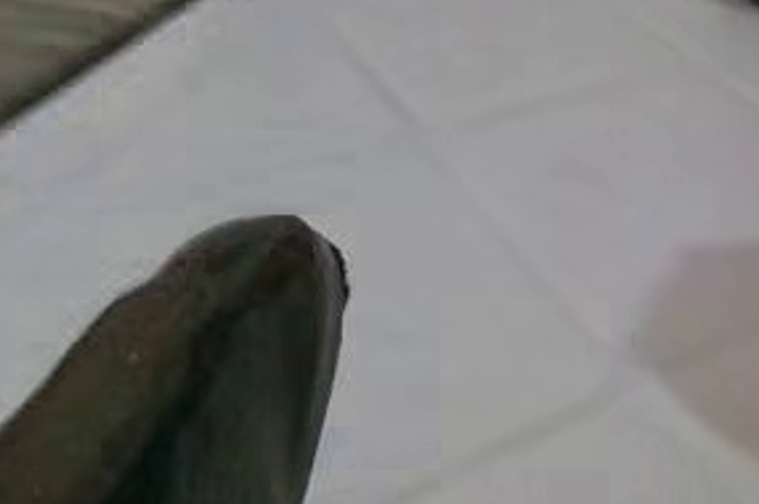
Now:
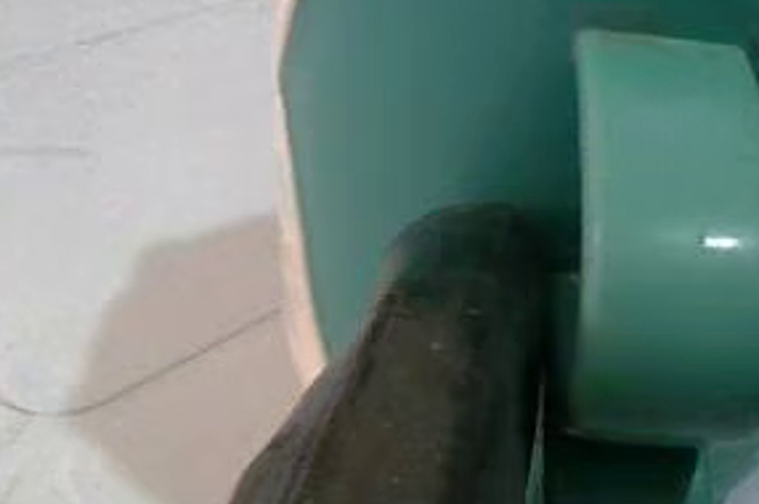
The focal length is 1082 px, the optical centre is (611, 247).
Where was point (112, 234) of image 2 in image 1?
[647, 240]
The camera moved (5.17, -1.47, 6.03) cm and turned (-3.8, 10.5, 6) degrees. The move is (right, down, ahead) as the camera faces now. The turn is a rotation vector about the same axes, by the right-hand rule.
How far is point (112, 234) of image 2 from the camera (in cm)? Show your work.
In image 1: (647, 240)
Lens distortion: small
Corrected for the turn = (647, 240) rotated by (3.8, -10.5, -6) degrees = (443, 174)
Shift in x = 443 - 112 = 331 px
Pixels from centre = 443 - 611 = -168 px
Depth = (focal length × move right - pixels from centre × move ahead) / shift = (1082 × 5.17 - (-168) × 6.03) / 331 = (5593.94 - (-1013.04)) / 331 = 6606.98 / 331 = 20.0 cm
